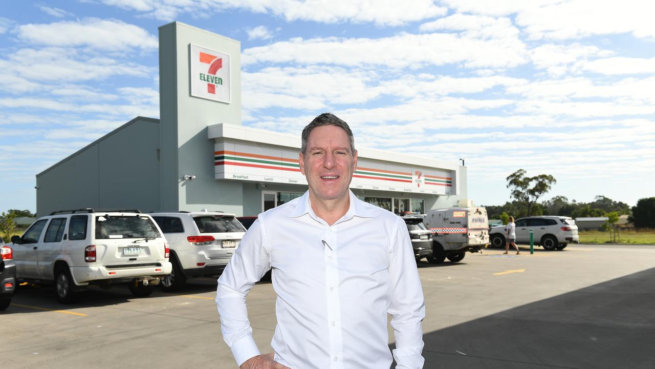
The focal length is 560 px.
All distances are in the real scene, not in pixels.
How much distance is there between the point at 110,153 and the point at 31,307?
58.0 ft

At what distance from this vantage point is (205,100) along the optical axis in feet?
76.0

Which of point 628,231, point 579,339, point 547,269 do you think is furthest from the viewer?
point 628,231

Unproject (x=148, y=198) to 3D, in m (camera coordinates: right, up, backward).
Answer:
(-8.14, -0.62, -25.45)

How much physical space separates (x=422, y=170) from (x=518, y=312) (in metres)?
26.8

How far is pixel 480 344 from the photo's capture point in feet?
23.5

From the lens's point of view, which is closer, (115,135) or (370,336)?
(370,336)

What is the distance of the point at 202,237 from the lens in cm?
1294

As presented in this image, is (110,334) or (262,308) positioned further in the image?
(262,308)

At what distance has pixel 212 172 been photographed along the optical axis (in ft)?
75.7

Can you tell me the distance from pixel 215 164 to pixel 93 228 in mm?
12229

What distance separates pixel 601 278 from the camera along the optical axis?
15102mm

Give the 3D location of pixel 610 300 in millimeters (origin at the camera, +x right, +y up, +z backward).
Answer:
(5555, -2273, -10969)

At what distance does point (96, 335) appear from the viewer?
7996 mm

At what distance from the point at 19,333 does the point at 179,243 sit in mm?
4972

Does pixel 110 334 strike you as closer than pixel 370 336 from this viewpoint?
No

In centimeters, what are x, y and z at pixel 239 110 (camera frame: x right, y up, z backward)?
(-387, 326, -2467)

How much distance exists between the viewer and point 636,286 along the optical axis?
43.4 ft

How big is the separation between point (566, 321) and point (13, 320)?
9060mm

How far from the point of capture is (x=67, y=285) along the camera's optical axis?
36.6 feet

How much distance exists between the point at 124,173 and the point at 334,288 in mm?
26204

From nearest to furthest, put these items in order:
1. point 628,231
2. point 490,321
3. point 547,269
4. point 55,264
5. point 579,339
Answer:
point 579,339, point 490,321, point 55,264, point 547,269, point 628,231

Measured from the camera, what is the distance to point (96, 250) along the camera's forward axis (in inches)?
424
